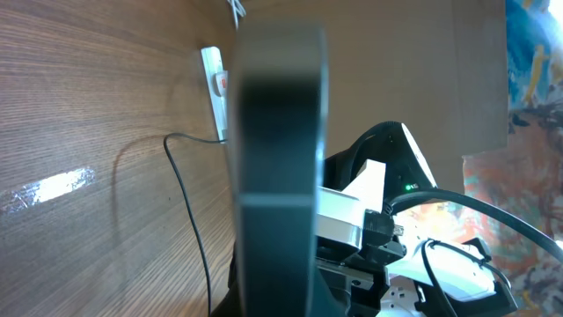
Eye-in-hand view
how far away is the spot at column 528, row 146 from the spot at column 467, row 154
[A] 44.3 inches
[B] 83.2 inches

[B]

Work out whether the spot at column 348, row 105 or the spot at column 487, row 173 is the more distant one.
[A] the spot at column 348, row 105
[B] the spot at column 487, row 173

[B]

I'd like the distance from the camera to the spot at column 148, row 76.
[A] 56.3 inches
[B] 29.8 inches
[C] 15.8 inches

[C]

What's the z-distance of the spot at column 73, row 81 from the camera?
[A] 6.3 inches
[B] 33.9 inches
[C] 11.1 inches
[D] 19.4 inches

[C]

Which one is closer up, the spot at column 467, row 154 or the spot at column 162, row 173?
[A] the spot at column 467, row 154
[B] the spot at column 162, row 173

[B]

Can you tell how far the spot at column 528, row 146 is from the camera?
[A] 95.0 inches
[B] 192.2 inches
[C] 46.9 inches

[A]

